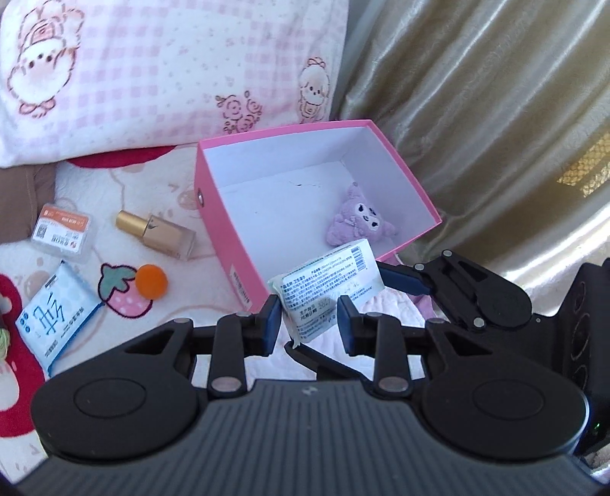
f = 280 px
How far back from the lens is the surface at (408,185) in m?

0.422 meters

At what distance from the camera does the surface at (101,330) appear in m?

0.259 meters

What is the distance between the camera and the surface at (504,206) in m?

0.517 meters

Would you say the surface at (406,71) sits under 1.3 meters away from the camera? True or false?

True

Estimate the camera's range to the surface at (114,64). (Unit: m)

0.250 meters

